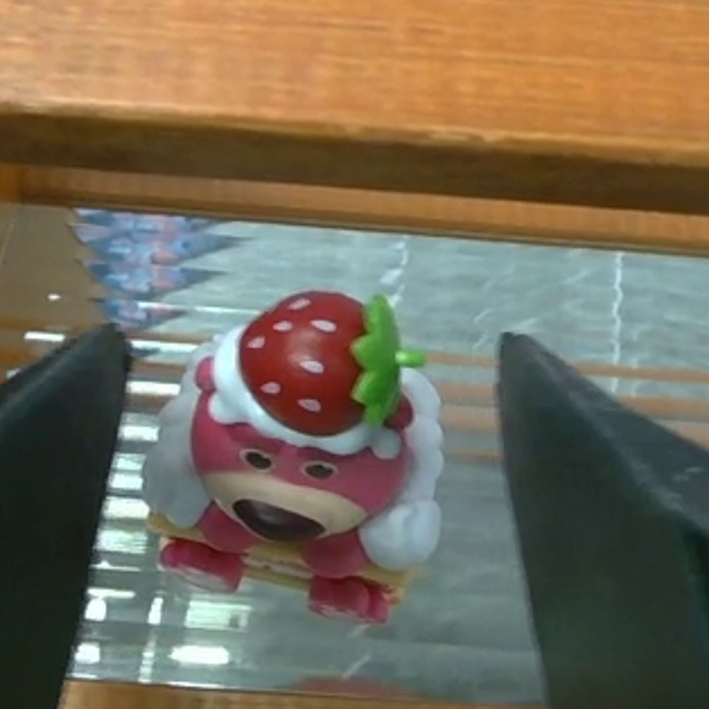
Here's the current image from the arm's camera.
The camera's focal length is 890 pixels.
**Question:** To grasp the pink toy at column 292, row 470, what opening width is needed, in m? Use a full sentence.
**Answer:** The true width of the pink toy at column 292, row 470 is 0.048 m.

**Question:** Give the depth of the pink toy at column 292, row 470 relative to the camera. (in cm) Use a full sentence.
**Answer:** The pink toy at column 292, row 470 lies at roughly 13.4 cm from the camera.

